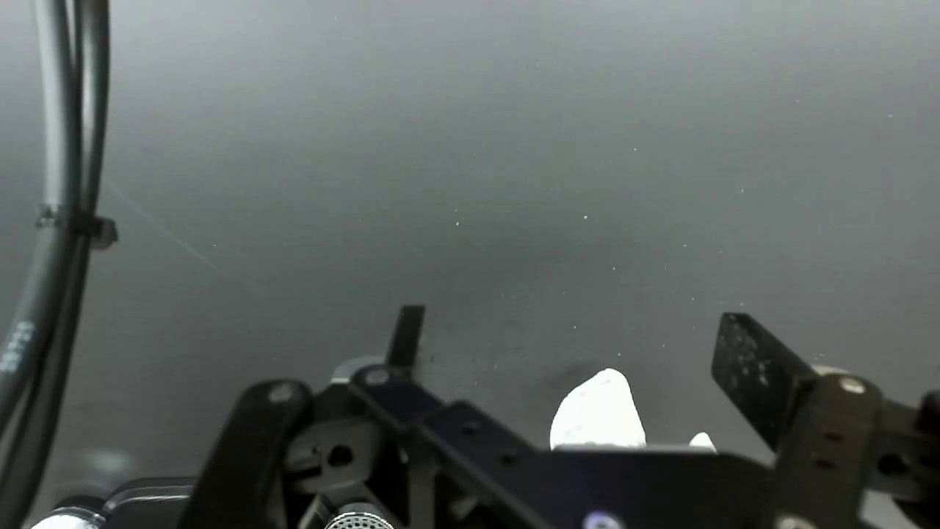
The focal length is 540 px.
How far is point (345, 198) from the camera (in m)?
0.504
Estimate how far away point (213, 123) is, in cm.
48.2
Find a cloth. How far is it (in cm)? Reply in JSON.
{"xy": [601, 411], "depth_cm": 44.3}
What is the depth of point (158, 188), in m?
0.502
